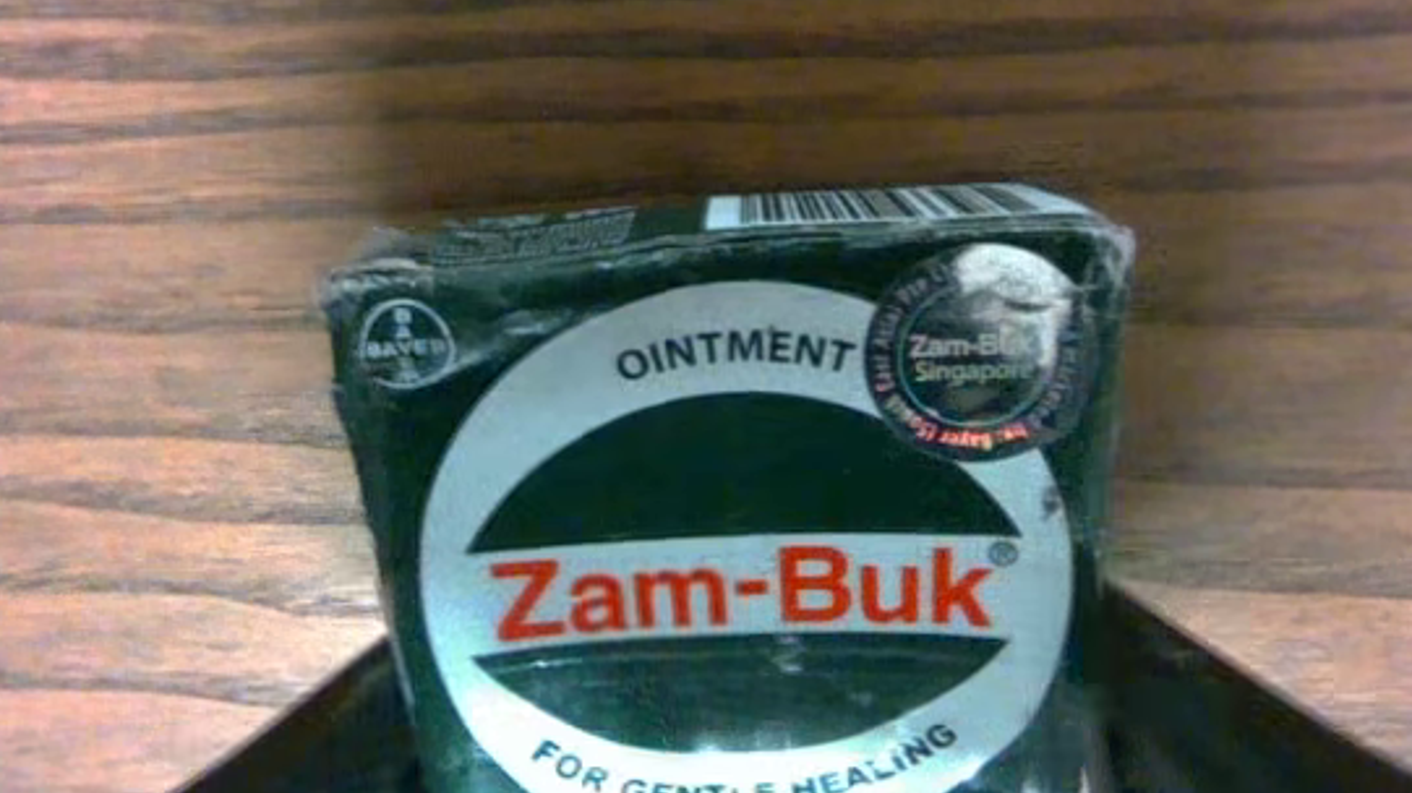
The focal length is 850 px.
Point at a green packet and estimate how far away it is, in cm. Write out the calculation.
Pixel: (729, 416)
Opposite edges: (366, 506), (1105, 506)
Size in pixels = 1105 − 366 = 739 px
Actual size ≈ 6.0 cm
Depth = focal length × actual size ÷ size in pixels = 850 × 6.0 ÷ 739 = 6.9 cm
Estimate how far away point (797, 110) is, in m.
0.08
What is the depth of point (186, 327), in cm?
9.2
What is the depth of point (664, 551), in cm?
6.8
